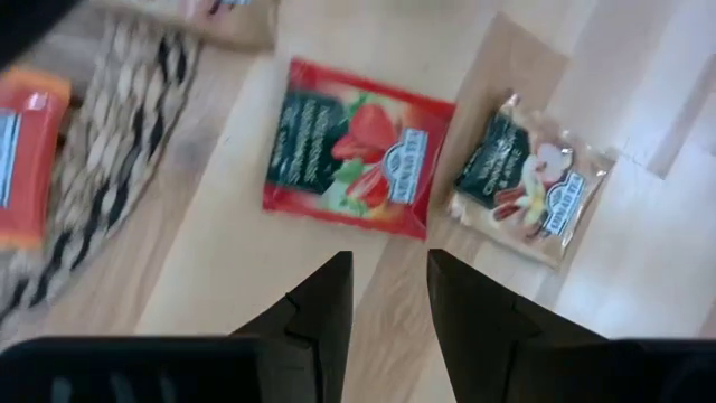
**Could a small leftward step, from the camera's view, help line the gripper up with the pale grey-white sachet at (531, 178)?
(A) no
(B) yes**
(A)

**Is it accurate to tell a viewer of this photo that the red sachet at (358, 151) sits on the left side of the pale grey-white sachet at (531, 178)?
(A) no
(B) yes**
(B)

